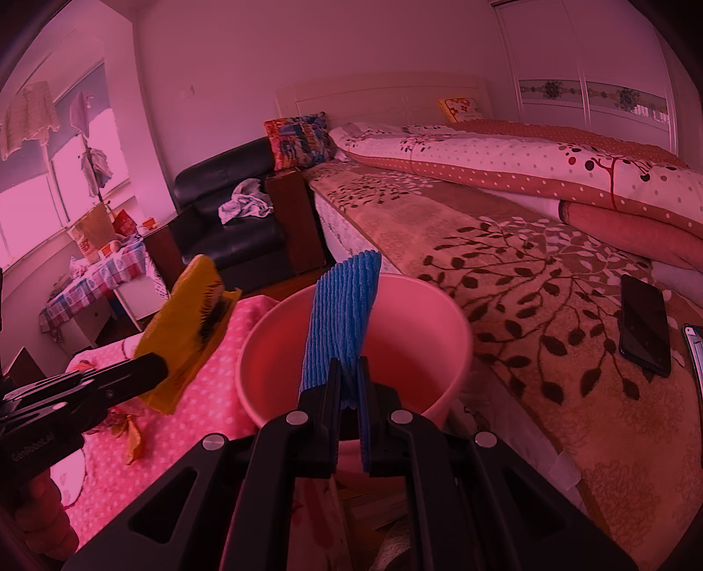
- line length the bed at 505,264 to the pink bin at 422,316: 13.3 cm.
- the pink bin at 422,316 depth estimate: 30.5 cm.
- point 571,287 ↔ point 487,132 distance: 142.3 cm.
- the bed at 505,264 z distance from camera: 30.4 cm.
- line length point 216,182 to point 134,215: 83.4 cm.
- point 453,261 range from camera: 35.2 cm.
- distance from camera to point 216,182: 147.4 cm.
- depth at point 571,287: 23.4 cm.
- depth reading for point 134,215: 154.8 cm.
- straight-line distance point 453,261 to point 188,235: 142.9 cm.
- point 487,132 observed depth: 117.8 cm.
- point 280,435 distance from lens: 6.9 cm.
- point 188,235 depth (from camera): 128.8 cm.
